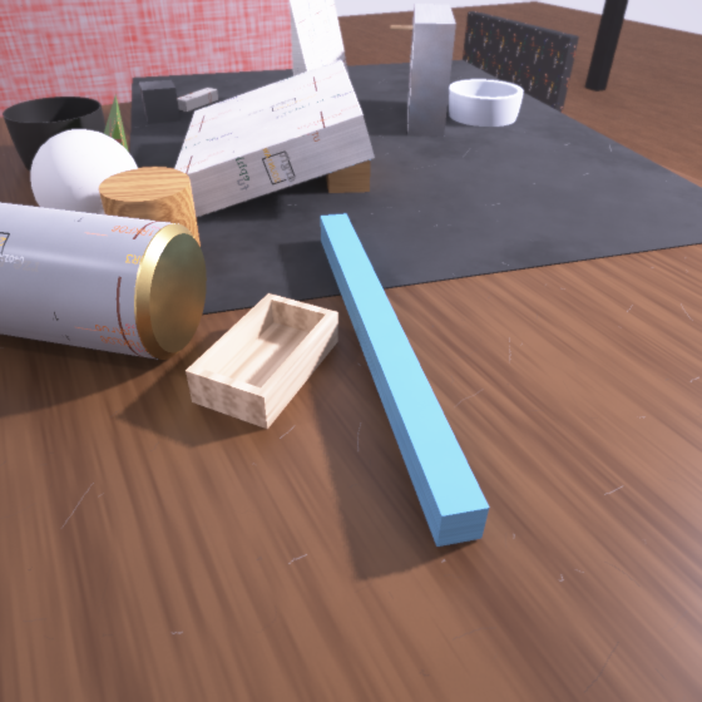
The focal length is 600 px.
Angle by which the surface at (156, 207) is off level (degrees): 90°
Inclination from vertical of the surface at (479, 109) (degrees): 4°
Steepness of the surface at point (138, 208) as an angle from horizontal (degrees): 90°
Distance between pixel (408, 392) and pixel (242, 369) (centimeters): 8.5 centimeters
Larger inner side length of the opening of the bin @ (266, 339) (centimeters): 6.3 centimeters
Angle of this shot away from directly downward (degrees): 52°
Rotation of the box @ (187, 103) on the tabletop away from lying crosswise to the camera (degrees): 61°
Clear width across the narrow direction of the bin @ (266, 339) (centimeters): 3.2 centimeters
